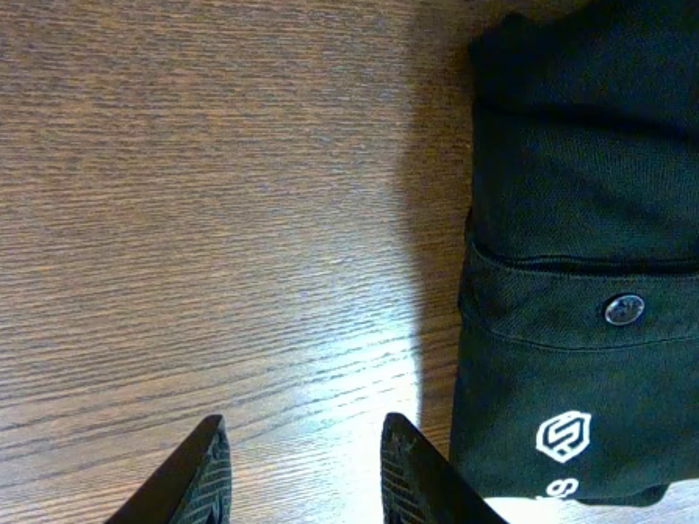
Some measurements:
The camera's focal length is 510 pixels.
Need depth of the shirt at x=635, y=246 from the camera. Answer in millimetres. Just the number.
169
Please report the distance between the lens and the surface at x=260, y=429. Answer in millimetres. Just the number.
182
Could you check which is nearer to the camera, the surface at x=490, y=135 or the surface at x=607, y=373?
surface at x=490, y=135
